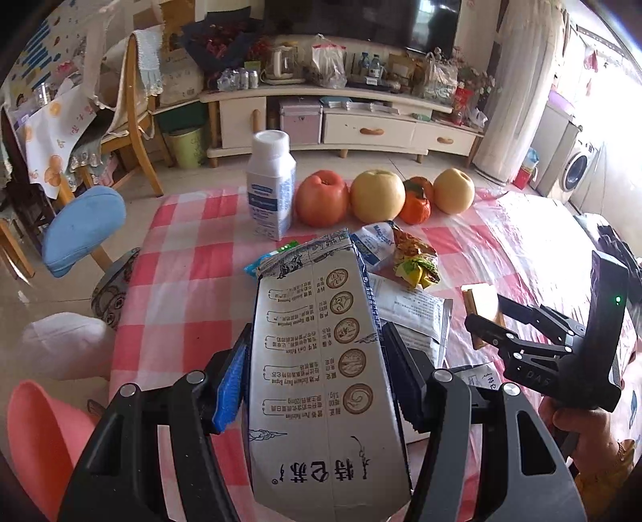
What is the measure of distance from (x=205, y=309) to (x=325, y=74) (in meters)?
1.231

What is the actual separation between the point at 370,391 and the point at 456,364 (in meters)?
0.207

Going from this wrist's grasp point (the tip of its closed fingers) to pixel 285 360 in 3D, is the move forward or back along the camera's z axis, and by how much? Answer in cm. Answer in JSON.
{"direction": "back", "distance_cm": 3.5}

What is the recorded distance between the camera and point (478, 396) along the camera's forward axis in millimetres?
64

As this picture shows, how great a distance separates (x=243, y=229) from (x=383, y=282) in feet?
0.653

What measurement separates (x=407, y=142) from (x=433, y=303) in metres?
1.399

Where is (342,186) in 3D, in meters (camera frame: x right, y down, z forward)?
(0.025, -0.103, 0.309)

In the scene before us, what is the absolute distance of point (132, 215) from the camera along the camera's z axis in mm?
988

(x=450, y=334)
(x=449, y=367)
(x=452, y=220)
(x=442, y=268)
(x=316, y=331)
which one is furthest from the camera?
(x=452, y=220)

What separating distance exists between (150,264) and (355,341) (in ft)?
1.010

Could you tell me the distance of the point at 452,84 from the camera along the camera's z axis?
1041 millimetres

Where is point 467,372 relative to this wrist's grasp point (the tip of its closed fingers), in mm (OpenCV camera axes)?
(139, 68, 60)

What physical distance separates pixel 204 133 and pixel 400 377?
1493 millimetres

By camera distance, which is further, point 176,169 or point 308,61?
point 176,169

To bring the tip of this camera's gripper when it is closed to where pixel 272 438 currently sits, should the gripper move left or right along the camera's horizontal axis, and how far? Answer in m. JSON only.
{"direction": "left", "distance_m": 0.019}

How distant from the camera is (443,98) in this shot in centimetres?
113.2

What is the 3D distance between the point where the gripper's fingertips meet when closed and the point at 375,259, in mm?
176

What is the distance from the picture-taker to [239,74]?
86.8 cm

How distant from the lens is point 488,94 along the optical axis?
1.135 metres

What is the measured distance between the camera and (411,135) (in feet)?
4.233

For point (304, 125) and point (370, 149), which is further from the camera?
point (370, 149)

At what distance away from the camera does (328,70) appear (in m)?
0.943

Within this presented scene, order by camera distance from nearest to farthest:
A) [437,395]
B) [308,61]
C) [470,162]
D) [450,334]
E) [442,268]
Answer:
[437,395], [450,334], [442,268], [308,61], [470,162]

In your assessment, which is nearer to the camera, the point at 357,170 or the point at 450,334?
the point at 450,334

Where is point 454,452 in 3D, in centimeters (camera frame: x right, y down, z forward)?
(3.3, 4.6, 4.1)

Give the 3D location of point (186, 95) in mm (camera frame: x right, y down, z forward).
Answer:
(-734, -914, 944)

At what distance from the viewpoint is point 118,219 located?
44.8cm
